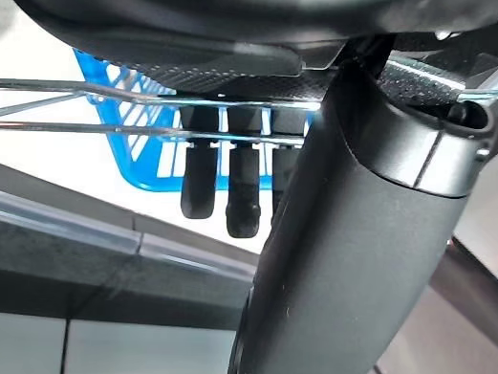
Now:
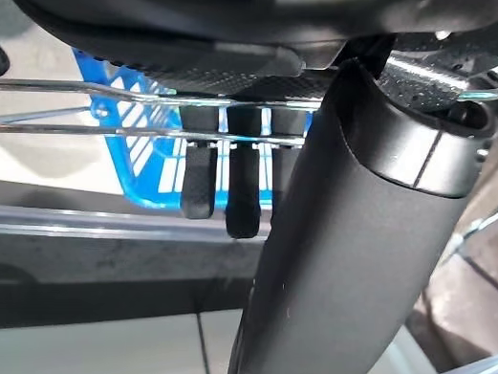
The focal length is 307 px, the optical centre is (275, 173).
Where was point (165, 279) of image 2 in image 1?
[48, 275]
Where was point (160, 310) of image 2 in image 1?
[28, 305]
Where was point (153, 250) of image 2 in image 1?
[46, 242]
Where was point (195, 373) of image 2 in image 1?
out of view
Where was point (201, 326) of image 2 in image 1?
[70, 331]
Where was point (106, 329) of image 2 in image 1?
out of view
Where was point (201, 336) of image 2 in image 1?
[67, 341]
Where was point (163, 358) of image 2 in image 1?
[16, 359]
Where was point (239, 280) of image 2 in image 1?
[129, 291]
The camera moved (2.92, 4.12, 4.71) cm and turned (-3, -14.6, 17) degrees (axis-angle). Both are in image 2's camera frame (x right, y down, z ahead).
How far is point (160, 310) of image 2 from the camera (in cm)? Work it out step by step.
In image 1: (28, 305)
Lens distortion: small
Without the rotation = (28, 305) rotated by (3, 14.6, -17) degrees = (177, 316)
Shift in x = 177 - 160 = 17 px
Pixels from centre = 177 - 275 = -98 px
Depth = (focal length × move right - pixels from centre × move ahead) / shift = (307 × 2.92 - (-98) × 4.71) / 17 = (896.44 - (-461.58)) / 17 = 1358.02 / 17 = 79.9 cm
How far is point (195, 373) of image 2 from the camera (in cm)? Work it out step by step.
In image 1: out of view, so can't triangulate
Depth ≈ 76.4 cm
